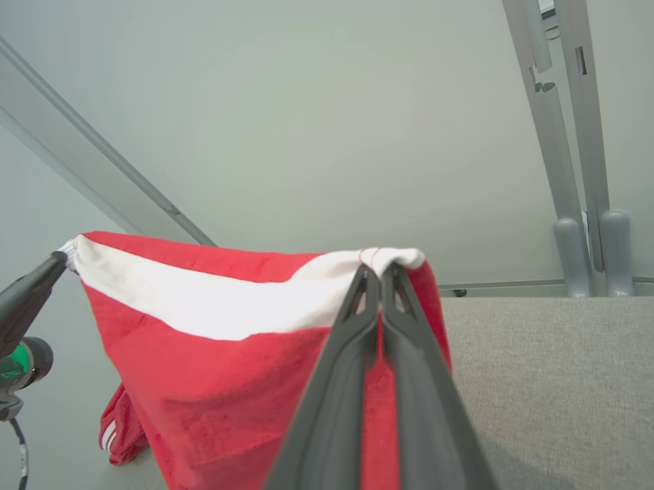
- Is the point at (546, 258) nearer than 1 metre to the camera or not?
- Yes.
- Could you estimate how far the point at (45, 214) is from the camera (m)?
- 0.844 metres.
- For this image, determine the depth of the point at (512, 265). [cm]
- 64.9 centimetres.
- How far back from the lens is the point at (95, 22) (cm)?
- 67.6 centimetres.
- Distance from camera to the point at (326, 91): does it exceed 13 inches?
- Yes.
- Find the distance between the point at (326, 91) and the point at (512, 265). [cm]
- 49.2 centimetres.
